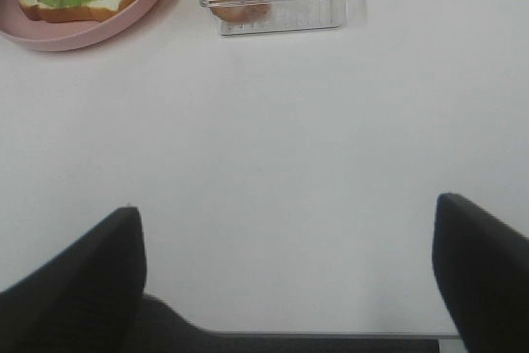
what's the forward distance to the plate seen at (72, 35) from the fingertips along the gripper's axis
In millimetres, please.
approximately 344 mm
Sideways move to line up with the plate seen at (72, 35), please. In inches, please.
7.2 in to the left
